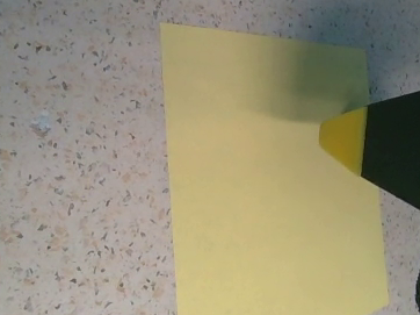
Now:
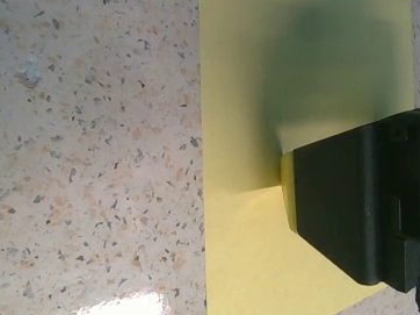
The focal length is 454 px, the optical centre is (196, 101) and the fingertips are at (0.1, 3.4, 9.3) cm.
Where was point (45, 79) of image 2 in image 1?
[54, 130]
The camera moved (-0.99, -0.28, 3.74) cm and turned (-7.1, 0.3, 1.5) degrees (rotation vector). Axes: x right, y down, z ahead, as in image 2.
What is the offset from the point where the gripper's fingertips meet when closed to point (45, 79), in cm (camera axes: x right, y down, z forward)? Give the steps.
Match in image 1: (54, 130)
Lens distortion: small
Without the rotation = (54, 130) rotated by (7.1, -0.3, -1.5) degrees = (52, 77)
Disparity in x = 52 - 45 = 7 px, too small to triangulate
Estimated depth ~ 15.1 cm
Right of the camera = (x - centre x) * depth / focal length = (45 - 196) * 15.1 / 454 = -5.0 cm
Down from the camera = (y - centre y) * depth / focal length = (79 - 101) * 15.1 / 454 = -0.7 cm
From the fingertips = (right, down, depth) - fingertips = (-5.0, -0.7, 15.1) - (0.1, 3.4, 9.3) = (-5.1, -4.1, 5.8) cm
Between the fingers? no
